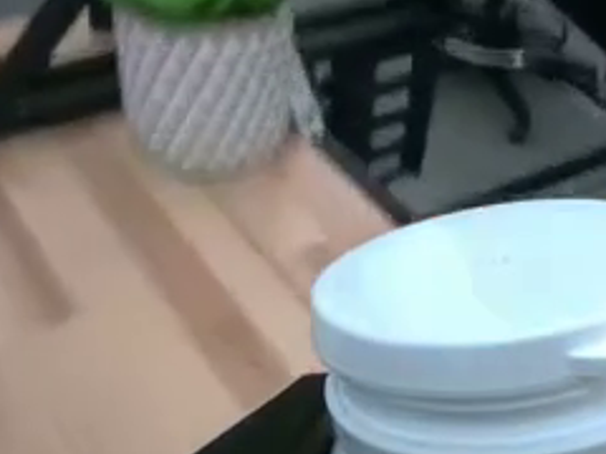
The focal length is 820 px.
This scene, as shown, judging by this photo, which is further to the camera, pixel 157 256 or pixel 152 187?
pixel 152 187

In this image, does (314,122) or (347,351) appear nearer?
(347,351)

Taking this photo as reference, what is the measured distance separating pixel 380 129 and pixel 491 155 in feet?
5.370

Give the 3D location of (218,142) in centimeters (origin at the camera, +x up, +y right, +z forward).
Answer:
(6.6, -6.3, 67.1)

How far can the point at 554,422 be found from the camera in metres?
0.069

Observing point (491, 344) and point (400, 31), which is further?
point (400, 31)

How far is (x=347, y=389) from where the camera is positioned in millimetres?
80

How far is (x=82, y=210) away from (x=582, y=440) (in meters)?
0.614

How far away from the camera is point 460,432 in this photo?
0.233ft

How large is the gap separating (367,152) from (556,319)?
0.876 m

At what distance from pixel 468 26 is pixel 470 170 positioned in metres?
0.608

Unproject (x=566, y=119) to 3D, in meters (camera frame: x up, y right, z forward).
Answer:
(0.363, 0.889, 2.675)

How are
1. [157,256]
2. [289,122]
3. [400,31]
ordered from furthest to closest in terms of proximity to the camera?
1. [400,31]
2. [289,122]
3. [157,256]

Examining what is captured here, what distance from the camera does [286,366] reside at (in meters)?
0.535

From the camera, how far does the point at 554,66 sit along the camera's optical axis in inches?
110.18

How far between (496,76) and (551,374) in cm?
287.2

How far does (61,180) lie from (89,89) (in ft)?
0.360

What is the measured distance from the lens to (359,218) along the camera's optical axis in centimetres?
65.4

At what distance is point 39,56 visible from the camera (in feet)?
2.312

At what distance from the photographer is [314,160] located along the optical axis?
71.4cm

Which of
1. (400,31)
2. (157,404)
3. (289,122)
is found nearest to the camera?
(157,404)

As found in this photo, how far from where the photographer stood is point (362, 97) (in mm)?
890

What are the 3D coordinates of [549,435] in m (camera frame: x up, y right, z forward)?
(-0.018, 0.022, 0.069)
